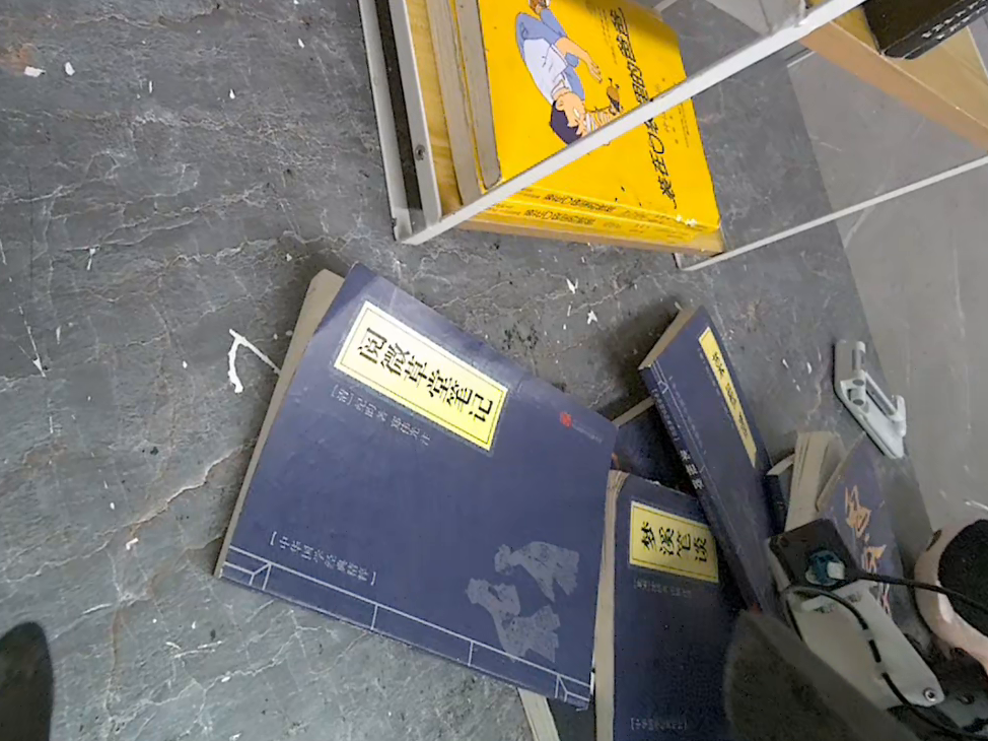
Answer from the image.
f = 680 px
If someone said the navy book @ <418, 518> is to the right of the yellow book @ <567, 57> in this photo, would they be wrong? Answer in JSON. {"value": "yes"}
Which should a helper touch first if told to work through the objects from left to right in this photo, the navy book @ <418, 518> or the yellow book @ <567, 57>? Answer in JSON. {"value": "the navy book"}
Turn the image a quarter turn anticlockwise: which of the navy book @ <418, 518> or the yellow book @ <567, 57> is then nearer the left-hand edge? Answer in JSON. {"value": "the yellow book"}
